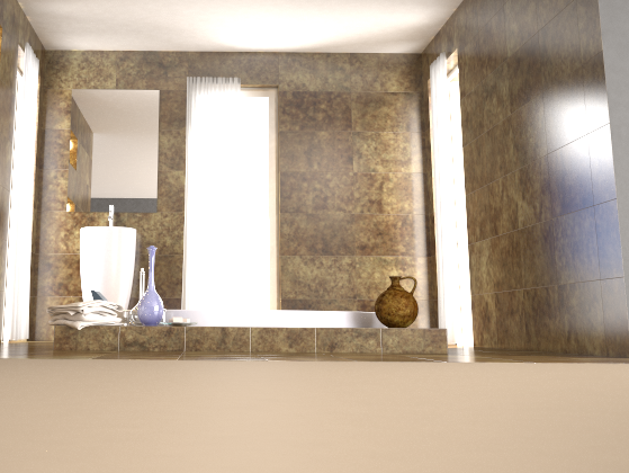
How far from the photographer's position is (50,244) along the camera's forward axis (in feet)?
26.7

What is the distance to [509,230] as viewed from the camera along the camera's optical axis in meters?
6.33

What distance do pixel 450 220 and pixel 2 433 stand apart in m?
6.64

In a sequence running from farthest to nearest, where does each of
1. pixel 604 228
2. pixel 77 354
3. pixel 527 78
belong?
pixel 527 78 → pixel 604 228 → pixel 77 354

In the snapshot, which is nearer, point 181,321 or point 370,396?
point 370,396

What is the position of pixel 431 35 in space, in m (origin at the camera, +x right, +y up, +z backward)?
(0.98, 1.68, -8.11)

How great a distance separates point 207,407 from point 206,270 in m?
6.70

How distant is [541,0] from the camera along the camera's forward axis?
557 centimetres

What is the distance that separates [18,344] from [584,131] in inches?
153

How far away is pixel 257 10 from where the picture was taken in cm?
734

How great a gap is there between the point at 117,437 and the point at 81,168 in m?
7.37

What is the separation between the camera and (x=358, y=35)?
8062 mm

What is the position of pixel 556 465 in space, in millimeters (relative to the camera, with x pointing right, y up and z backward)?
(216, -203, -955)

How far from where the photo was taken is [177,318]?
16.5ft

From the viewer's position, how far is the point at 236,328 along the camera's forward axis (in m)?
5.07

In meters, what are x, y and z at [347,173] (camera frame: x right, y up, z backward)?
(0.28, 0.54, -8.48)

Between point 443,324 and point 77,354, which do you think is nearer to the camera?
point 77,354

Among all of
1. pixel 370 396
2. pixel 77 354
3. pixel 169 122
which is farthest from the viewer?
pixel 169 122

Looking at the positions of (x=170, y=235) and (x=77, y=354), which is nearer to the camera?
(x=77, y=354)

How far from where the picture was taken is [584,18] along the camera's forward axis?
16.3 feet

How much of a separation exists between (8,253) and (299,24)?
3039mm

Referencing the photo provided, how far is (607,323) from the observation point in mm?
4891

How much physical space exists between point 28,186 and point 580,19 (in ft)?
14.4
